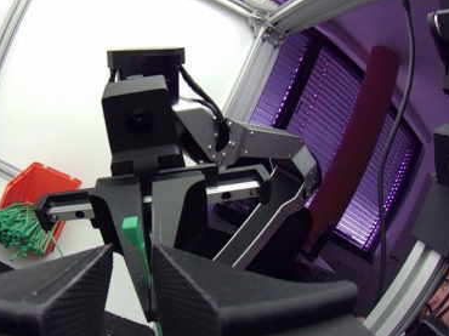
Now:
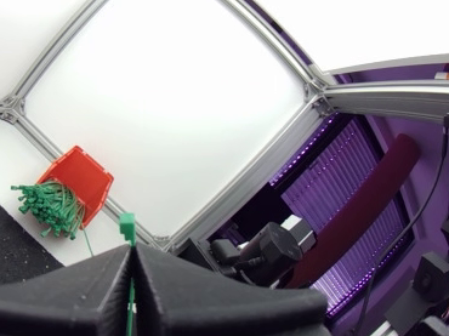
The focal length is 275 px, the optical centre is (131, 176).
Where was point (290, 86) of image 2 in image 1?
[234, 28]
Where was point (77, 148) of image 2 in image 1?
[36, 164]
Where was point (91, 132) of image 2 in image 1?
[54, 145]
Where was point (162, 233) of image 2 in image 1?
hidden
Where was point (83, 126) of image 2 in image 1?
[44, 142]
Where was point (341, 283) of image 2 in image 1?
[366, 212]
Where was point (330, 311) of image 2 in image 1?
[365, 244]
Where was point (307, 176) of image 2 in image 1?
[297, 120]
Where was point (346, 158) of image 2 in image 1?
[330, 90]
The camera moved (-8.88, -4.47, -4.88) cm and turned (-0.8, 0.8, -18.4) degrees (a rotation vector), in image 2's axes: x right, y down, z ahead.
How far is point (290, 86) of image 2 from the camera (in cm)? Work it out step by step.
Match in image 1: (234, 28)
Lens distortion: too large to triangulate
Depth by eye ≈ 72.8 cm
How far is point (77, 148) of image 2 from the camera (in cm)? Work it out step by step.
Match in image 1: (36, 164)
Lens distortion: too large to triangulate
Depth by eye ≈ 76.4 cm
